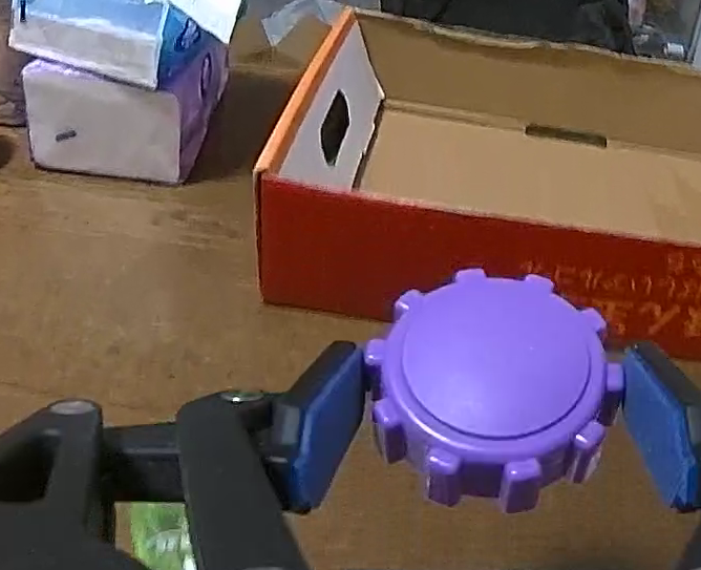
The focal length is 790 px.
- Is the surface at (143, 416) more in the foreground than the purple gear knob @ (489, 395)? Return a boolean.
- false
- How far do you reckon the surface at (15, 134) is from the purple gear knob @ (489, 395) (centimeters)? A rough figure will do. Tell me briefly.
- Around 42 cm, point to point.
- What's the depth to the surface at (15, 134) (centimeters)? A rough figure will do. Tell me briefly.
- 47 cm or so.
